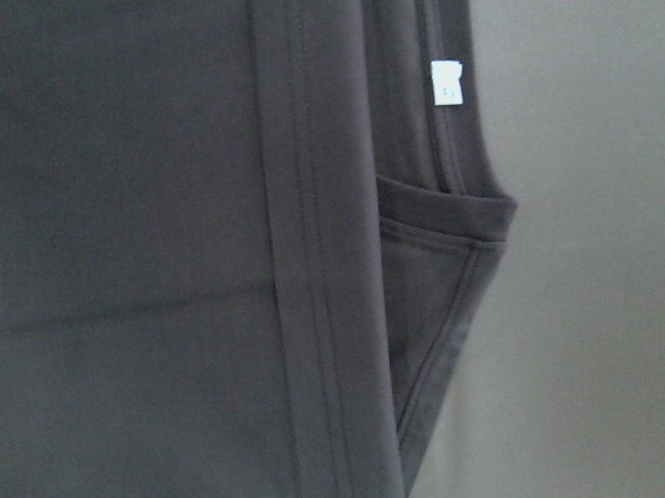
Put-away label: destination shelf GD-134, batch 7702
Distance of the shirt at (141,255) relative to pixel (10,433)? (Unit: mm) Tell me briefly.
About 91 millimeters, straight-line.

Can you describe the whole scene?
A dark grey shirt is folded on a plain, lighter surface, with its stitched hem lying across the middle of the view. Part of the ribbed neckline shows beyond the hem, with a small white label inside it. The right side of the view is mostly bare surface.

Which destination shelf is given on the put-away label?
Shelf GD-134

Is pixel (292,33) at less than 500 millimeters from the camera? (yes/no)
yes

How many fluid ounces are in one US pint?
There are 16 US fluid ounces in one US pint.

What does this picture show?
It shows a folded dark grey shirt lying on a plain, lighter grey surface.

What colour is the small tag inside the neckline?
The tag is white.

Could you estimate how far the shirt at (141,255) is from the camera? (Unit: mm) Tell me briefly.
That's 215 millimeters.

